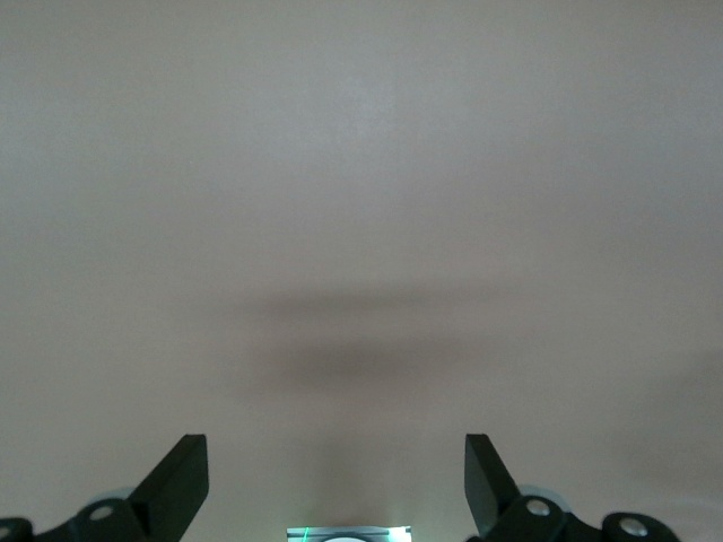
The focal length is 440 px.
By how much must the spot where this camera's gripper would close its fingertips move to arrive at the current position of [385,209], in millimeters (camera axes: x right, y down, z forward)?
(37, -149, 405)

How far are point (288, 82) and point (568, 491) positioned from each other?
70.5 centimetres

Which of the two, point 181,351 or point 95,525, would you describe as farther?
point 181,351

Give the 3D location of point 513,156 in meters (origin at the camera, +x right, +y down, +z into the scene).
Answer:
(0.188, -0.152, 0.553)

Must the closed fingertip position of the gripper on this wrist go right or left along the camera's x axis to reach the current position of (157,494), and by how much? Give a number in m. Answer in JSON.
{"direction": "left", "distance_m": 0.045}

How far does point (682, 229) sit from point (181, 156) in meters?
0.659

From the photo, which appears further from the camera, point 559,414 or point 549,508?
point 559,414

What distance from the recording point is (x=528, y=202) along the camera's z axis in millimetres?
566

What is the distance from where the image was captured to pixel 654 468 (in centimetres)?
65.1

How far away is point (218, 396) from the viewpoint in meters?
0.632

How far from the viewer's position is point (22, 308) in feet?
1.976

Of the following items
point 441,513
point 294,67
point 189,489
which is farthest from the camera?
point 441,513

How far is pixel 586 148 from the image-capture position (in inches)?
21.65

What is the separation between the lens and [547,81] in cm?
53.2

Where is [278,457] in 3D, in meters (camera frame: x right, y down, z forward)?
(-0.130, 0.273, 0.653)

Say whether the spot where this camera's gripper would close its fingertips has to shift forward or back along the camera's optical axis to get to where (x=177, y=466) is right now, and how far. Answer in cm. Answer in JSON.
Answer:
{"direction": "back", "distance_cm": 3.7}

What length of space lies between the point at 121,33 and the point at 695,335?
2.777 ft

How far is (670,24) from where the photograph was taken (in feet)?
1.695

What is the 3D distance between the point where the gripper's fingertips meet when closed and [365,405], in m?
0.486

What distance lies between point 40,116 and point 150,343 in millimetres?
321

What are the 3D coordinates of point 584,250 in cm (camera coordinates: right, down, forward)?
(29.2, -3.4, 57.9)

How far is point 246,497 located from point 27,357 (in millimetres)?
378

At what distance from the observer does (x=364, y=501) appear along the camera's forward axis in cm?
66.9

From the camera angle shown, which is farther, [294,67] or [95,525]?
[294,67]

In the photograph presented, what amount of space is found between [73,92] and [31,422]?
47.7cm

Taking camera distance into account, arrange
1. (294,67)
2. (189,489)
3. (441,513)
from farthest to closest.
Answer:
(441,513) → (294,67) → (189,489)

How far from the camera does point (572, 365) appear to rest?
61.5 cm
